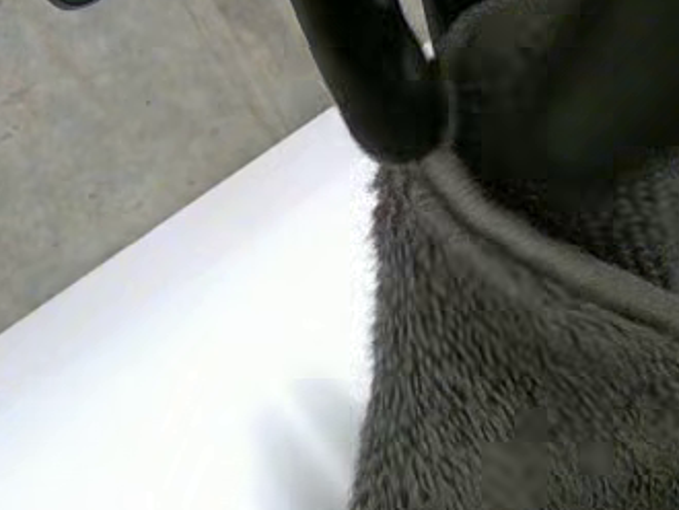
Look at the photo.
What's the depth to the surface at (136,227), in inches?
Approx. 26.6 in

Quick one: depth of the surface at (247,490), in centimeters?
Approx. 30.3 cm

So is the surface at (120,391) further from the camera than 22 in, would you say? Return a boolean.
False

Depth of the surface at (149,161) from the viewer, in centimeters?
Approx. 66.8 cm

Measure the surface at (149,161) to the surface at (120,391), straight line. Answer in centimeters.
Approx. 28.0 cm

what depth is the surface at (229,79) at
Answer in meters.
Approx. 0.674 m

